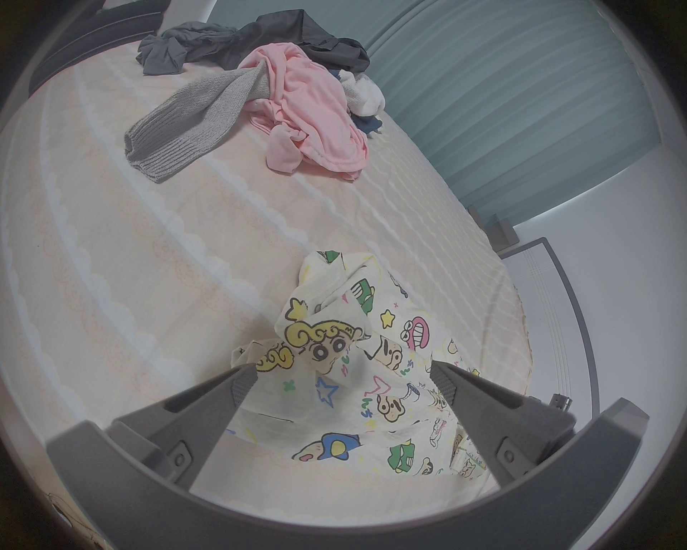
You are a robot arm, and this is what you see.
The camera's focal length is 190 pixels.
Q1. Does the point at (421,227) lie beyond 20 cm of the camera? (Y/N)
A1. Y

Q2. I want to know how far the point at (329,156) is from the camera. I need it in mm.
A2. I'd estimate 232 mm.

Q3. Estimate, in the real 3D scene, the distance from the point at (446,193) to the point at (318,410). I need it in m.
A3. It's about 1.038 m.

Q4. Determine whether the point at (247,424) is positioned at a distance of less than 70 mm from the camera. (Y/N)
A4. N

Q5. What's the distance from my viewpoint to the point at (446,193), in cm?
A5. 82.9 cm or so.

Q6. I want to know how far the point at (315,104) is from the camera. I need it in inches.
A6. Its depth is about 7.9 in.

